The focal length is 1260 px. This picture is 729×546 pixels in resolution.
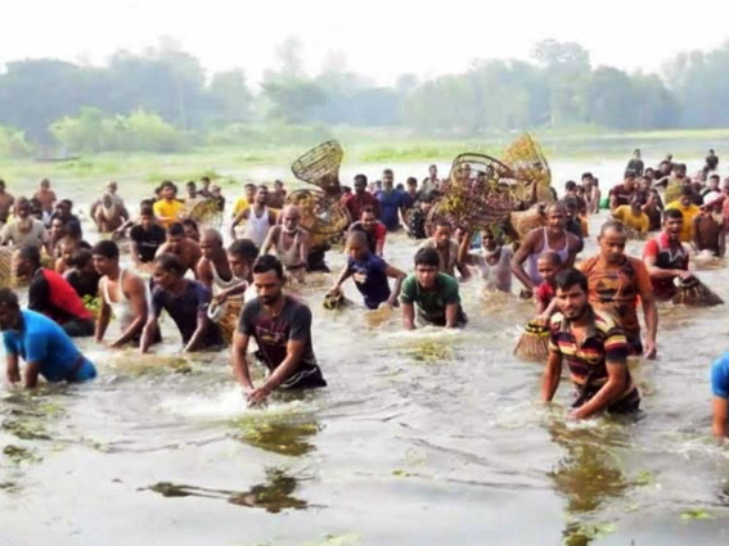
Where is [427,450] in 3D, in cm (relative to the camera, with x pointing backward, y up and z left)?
(-724, -102, -36)

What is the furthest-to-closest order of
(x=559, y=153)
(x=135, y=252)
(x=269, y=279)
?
(x=559, y=153) > (x=135, y=252) > (x=269, y=279)

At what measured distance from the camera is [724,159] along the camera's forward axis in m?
52.0

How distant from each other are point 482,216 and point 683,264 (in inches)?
101

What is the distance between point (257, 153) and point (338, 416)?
67.8m

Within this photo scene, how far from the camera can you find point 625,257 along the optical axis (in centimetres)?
847

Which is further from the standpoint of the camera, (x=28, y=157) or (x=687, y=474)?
(x=28, y=157)

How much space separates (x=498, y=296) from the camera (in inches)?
508

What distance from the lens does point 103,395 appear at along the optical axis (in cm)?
889

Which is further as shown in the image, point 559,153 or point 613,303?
point 559,153

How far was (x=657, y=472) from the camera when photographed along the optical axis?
6.51m

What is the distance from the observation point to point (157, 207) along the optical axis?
62.6 ft

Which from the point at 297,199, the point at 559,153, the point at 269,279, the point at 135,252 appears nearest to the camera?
the point at 269,279

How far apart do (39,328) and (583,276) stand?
12.3 ft

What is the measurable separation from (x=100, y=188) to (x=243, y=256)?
34473 mm

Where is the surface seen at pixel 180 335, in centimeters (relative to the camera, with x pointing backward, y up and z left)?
(-1087, -54, 158)

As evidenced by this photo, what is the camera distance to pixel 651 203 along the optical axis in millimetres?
20945

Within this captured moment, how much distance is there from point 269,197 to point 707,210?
20.7 feet

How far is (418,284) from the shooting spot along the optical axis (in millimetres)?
10454

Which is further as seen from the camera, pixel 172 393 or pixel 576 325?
pixel 172 393

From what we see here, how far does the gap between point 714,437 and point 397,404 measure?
2406mm

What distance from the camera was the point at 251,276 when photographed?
9.42 metres

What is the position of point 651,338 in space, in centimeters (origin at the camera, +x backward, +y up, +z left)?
(-848, -44, -194)
